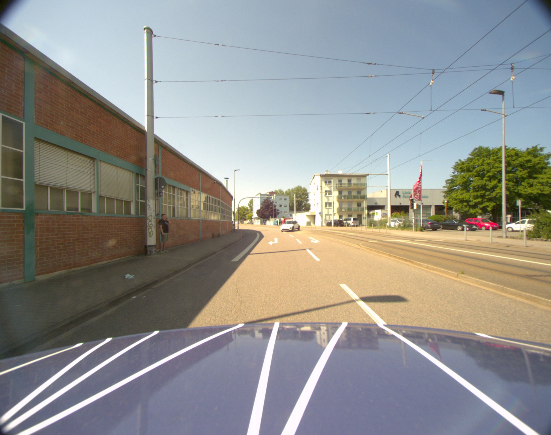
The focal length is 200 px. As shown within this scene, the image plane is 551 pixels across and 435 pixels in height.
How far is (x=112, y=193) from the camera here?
7000 mm

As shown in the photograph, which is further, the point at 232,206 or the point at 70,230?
the point at 232,206

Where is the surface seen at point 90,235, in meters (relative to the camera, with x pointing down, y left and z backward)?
(0.55, 5.56, -6.09)

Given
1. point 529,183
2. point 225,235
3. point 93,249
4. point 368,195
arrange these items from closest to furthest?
1. point 93,249
2. point 225,235
3. point 529,183
4. point 368,195

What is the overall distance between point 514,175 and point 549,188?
3419 mm

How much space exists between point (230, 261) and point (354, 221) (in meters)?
37.4

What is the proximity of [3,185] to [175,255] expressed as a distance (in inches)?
218

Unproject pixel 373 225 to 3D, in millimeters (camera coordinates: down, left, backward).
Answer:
(1174, -14488, -29608)

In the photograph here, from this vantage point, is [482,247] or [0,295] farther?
[482,247]

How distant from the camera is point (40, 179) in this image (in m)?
4.91

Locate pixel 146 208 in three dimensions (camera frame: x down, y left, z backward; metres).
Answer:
(-0.36, 5.08, -7.98)

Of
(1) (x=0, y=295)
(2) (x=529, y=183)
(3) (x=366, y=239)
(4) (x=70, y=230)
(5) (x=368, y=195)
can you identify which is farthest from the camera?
(5) (x=368, y=195)

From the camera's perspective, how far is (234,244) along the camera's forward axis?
1430cm

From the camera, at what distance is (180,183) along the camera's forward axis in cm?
1175

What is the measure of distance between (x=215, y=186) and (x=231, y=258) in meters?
10.7

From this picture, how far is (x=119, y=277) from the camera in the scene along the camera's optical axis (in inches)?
227

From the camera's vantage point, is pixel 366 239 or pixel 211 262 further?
pixel 366 239

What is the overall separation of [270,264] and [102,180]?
20.8 ft

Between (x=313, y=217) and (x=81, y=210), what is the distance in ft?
162

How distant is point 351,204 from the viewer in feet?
153

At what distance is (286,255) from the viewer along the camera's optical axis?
9.51 meters

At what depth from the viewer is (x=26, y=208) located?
4.57 metres

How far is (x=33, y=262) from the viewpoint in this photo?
468 centimetres
